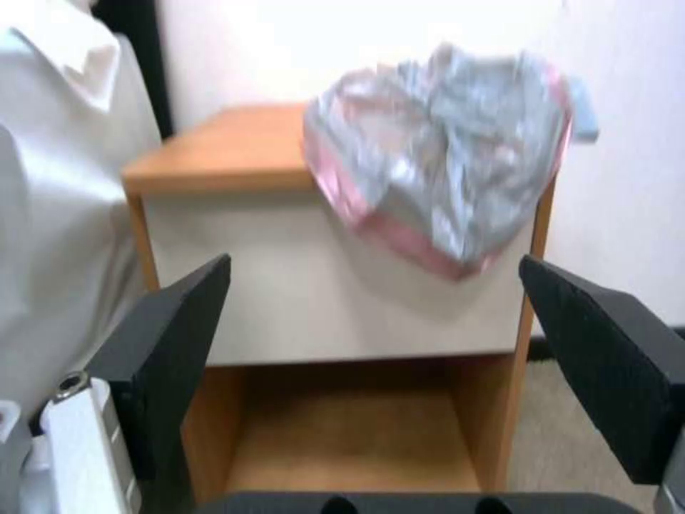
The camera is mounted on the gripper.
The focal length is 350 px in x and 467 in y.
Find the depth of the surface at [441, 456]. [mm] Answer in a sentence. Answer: In camera coordinates, the surface at [441, 456] has a depth of 532 millimetres.
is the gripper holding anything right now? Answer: no, nothing between the jaws
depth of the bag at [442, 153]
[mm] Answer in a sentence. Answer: In camera coordinates, the bag at [442, 153] has a depth of 261 millimetres.
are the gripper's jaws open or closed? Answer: wide open
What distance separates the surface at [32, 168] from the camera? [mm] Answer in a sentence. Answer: Judging by eye, the surface at [32, 168] is 290 millimetres from the camera.
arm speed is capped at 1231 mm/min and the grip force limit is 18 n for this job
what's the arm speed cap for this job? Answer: 1231 mm/min
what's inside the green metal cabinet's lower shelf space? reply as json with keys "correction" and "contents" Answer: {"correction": "the cabinet isn't green metal, it's wood-coloured with a pale front panel", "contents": "nothing visible, it looks empty"}
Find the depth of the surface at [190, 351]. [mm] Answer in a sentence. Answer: Measured from the camera, the surface at [190, 351] is 97 millimetres away.
